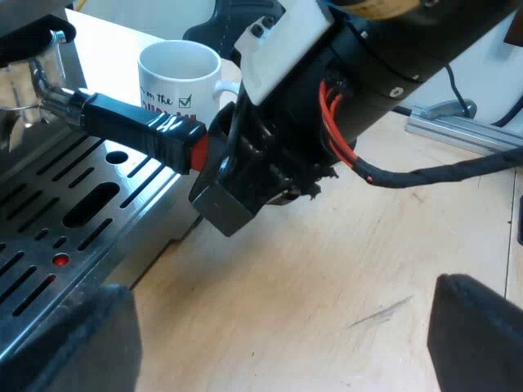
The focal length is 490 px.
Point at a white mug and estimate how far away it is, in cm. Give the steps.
Pixel: (182, 83)
Endpoints: (138, 66), (224, 91)
Size in the image = sqrt((224 - 138)^2 + (91 - 66)^2) = 90 px
Actual size ≈ 8.3 cm
Depth = focal length * actual size / size in the image = 490 * 8.3 / 90 = 45.2 cm
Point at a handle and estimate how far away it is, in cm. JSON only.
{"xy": [166, 136], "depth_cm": 27.5}
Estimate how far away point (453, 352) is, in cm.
10.6
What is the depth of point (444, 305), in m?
0.109
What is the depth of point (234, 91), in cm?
48.2
